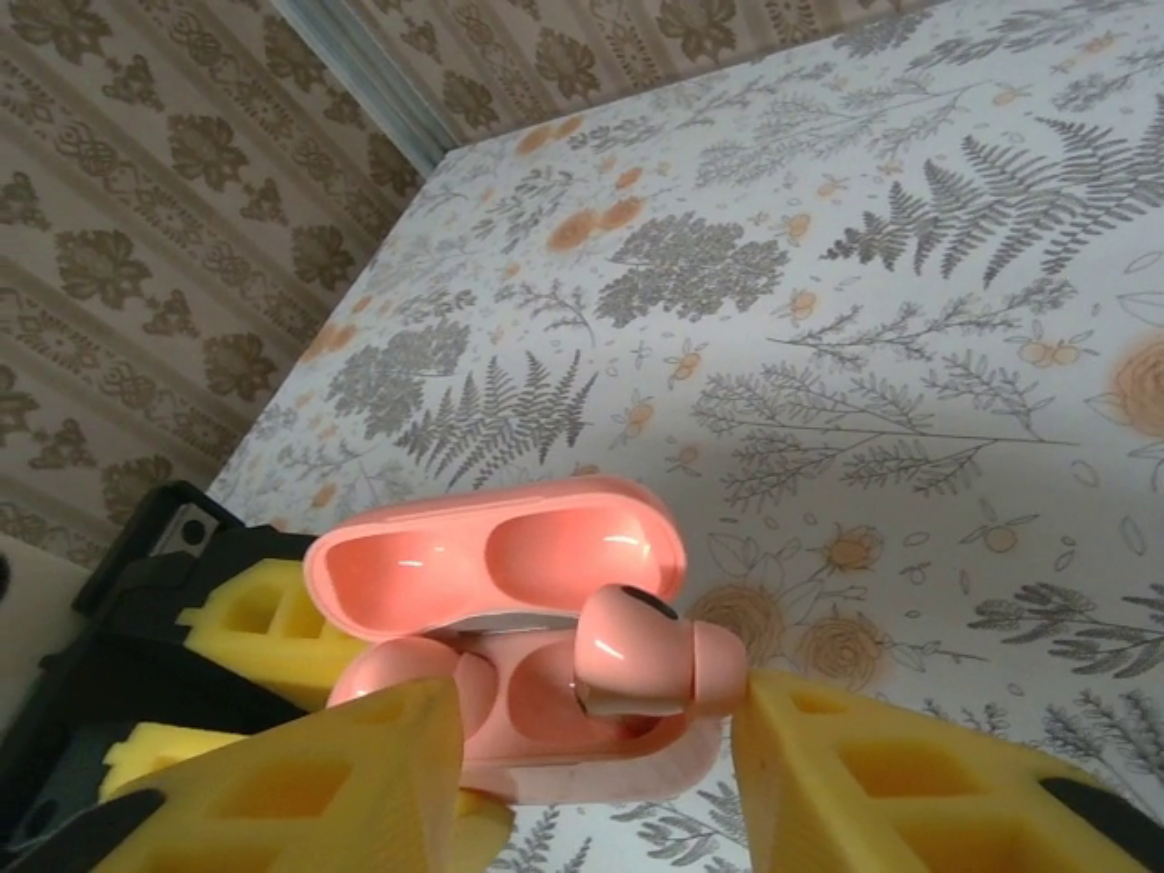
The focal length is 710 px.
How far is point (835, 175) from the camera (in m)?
0.380
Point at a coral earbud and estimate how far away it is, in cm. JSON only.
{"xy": [644, 662], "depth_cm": 8.5}
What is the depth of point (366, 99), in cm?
74.4
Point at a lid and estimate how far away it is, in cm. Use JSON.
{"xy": [426, 564], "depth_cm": 11.2}
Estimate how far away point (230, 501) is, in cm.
56.6
